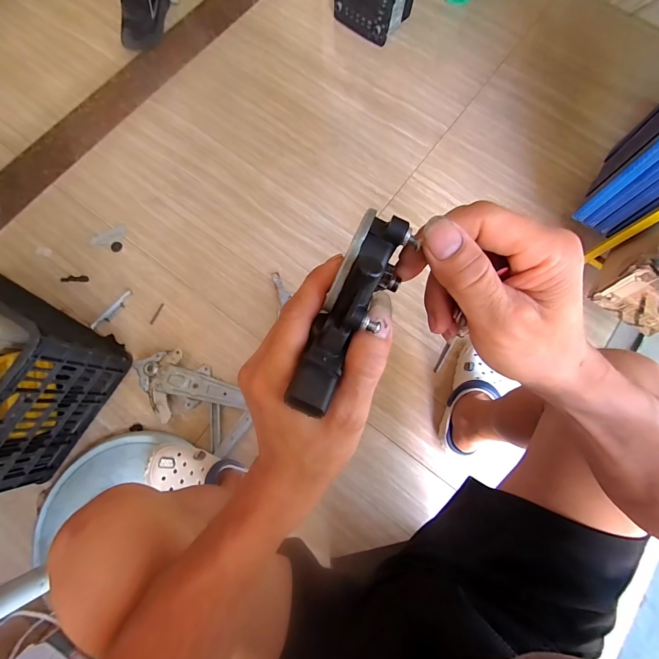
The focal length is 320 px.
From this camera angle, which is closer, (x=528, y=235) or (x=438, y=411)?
(x=528, y=235)

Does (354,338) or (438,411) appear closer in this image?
(354,338)

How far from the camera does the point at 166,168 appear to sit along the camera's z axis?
88.2cm

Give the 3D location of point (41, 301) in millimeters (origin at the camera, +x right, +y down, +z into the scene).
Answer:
(-687, -68, 771)

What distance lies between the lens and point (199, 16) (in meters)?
1.009

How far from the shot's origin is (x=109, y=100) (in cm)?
94.1

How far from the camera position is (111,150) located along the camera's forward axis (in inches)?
35.54

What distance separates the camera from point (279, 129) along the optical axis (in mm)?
905

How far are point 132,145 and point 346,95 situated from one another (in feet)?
2.045

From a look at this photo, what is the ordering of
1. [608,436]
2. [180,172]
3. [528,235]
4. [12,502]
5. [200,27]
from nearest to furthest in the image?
1. [528,235]
2. [608,436]
3. [12,502]
4. [180,172]
5. [200,27]

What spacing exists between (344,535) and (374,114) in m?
1.064

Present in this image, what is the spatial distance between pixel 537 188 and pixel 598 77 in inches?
14.66

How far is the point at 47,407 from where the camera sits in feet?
1.978

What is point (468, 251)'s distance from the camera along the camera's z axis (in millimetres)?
157

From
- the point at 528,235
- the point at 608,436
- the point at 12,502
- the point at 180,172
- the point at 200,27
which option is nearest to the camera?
the point at 528,235

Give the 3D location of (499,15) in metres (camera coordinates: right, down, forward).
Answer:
(0.504, -0.931, 0.960)

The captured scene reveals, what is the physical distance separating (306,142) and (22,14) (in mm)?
990

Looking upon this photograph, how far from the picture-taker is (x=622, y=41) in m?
0.865

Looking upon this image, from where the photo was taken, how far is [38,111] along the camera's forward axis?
0.926 meters

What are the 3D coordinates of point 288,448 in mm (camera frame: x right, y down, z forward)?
(-23, 68, 184)

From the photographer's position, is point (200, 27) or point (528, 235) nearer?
point (528, 235)

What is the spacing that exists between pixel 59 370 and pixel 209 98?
839 mm

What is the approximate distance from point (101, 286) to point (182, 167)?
382 mm
